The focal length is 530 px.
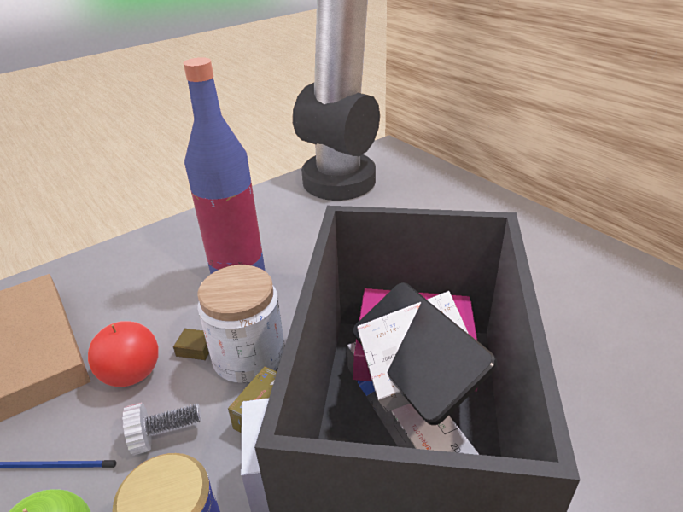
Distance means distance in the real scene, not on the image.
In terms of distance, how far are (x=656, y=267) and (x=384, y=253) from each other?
1.368 feet

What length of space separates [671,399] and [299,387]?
0.410 metres

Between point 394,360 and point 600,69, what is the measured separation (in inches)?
20.55

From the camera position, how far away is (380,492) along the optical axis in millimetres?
354

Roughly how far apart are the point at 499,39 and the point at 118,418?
2.453 ft

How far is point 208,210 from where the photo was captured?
0.651 metres

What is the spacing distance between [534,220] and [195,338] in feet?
1.800

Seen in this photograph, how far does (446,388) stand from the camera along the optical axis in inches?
16.31

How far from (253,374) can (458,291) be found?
0.822ft

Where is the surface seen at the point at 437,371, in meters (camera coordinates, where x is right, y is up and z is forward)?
(0.078, -0.094, 0.431)

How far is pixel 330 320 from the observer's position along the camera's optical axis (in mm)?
580

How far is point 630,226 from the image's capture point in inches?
30.36

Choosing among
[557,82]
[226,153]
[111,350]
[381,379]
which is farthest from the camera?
[557,82]

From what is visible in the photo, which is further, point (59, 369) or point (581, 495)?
point (59, 369)

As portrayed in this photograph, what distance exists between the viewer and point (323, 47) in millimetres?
814

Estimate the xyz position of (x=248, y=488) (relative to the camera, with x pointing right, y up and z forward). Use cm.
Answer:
(-7.6, -19.0, 43.5)

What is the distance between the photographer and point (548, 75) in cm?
78.1

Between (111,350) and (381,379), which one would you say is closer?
(381,379)

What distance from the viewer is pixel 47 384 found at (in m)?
0.581

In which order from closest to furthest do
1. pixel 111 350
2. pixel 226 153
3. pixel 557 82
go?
pixel 111 350, pixel 226 153, pixel 557 82

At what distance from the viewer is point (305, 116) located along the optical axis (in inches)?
34.32

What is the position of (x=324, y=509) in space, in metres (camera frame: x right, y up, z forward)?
(-0.012, -0.180, 0.378)
